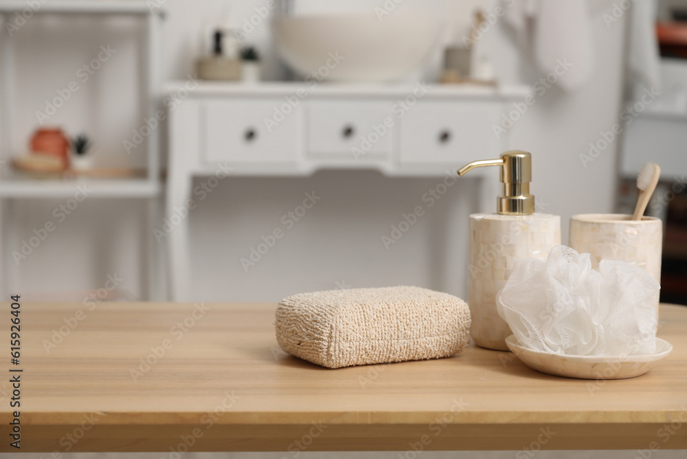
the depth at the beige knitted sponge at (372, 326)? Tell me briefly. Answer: It's 872 millimetres away.
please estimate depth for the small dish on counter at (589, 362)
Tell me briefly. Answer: Estimated at 836 millimetres.
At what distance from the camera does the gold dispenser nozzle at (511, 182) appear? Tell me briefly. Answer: I'd say 932 millimetres.
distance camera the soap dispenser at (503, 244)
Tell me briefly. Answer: Roughly 928 millimetres from the viewpoint.
